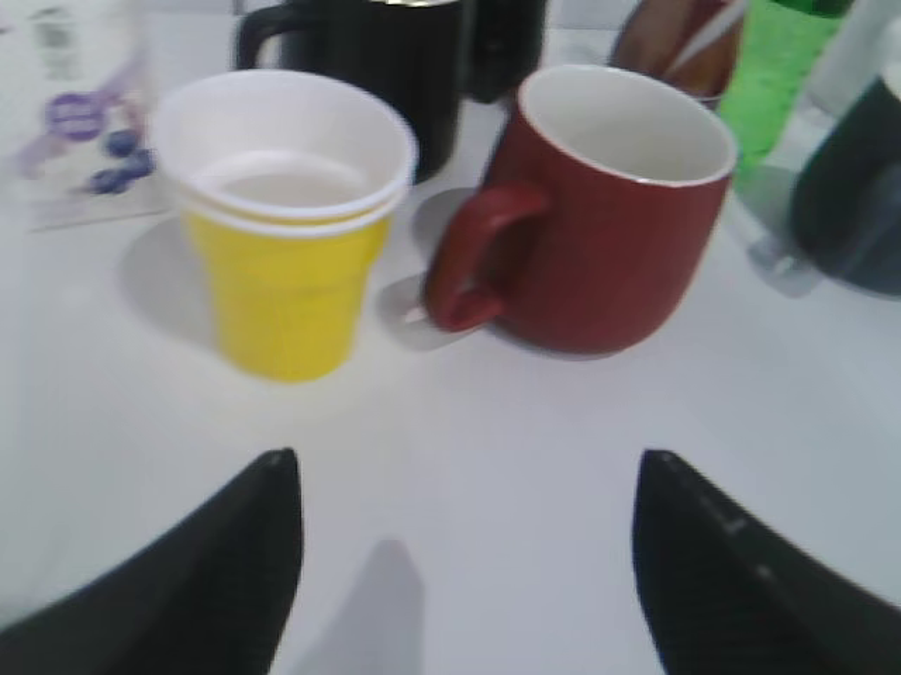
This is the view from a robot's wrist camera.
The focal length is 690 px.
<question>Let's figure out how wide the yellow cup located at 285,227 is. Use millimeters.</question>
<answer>I'd say 64mm.</answer>
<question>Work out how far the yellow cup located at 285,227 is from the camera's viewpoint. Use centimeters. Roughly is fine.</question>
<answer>Close to 18cm.</answer>
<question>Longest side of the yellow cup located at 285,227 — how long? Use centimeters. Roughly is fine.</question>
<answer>About 9cm.</answer>
